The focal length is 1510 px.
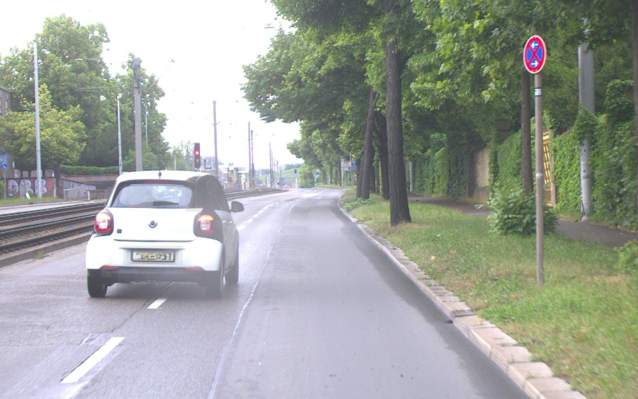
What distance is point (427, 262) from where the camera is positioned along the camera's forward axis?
23.7 meters

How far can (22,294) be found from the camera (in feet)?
61.4

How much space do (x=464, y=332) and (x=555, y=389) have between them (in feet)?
14.8

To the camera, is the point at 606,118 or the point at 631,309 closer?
the point at 631,309

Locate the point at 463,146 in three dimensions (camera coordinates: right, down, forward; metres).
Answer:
(6.58, -2.39, 69.07)

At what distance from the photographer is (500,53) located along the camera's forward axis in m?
24.3

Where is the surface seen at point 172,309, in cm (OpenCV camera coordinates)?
(-163, 122, 1690)

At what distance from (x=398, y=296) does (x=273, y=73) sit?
4800 cm

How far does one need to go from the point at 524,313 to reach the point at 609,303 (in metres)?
0.81

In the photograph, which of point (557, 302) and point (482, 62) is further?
point (482, 62)

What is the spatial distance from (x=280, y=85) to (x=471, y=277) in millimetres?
47309

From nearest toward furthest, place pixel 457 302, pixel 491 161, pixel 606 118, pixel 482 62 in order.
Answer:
pixel 457 302
pixel 482 62
pixel 606 118
pixel 491 161

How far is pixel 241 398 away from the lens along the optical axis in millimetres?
10365

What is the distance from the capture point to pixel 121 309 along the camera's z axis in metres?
17.0

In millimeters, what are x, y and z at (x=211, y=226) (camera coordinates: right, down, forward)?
(-1232, 309, 17362)

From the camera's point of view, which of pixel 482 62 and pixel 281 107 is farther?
pixel 281 107

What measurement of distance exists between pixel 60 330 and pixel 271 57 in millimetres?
53021

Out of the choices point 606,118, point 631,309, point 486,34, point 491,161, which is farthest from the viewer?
point 491,161

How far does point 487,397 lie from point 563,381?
21.1 inches

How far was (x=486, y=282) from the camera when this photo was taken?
58.6 feet

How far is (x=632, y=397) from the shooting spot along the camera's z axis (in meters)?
9.29

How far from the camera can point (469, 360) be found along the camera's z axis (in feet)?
40.9

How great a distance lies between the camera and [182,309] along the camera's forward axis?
1694 cm
